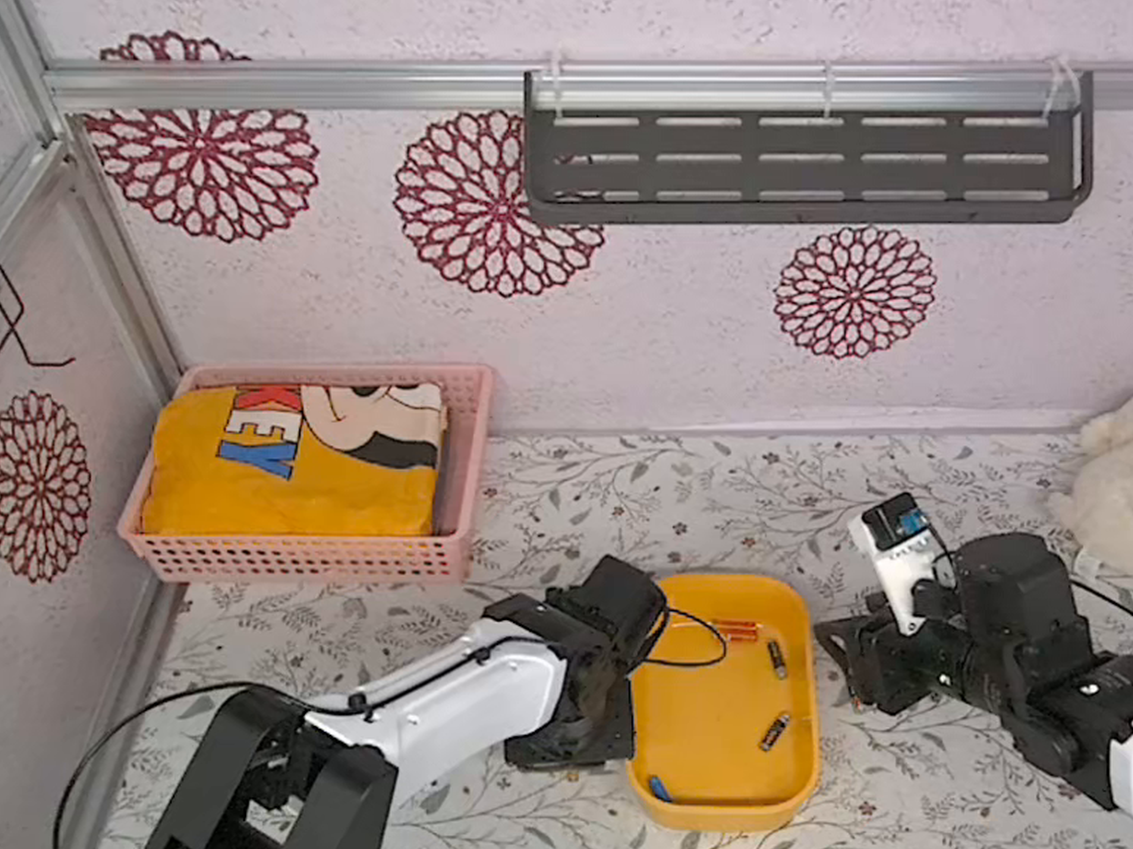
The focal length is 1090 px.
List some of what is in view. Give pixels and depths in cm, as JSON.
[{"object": "yellow folded cartoon shirt", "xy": [364, 458], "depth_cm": 112.1}, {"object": "pink plastic basket", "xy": [249, 471], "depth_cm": 109.2}]
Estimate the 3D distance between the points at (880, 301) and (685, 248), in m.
0.222
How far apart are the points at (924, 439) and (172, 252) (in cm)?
82.5
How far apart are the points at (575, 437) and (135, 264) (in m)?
0.481
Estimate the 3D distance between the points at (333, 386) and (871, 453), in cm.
60.3
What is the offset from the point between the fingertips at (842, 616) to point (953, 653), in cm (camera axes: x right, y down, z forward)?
5.3, 1.5, -13.5
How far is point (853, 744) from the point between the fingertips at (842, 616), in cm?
18.7
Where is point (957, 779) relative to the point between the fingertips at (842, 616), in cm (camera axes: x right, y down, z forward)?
12.2, 15.3, 11.3
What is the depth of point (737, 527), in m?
1.160
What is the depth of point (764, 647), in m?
1.059
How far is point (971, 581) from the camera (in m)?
0.673
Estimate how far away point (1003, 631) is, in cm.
67.1
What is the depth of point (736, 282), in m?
1.142
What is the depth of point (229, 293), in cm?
113.1
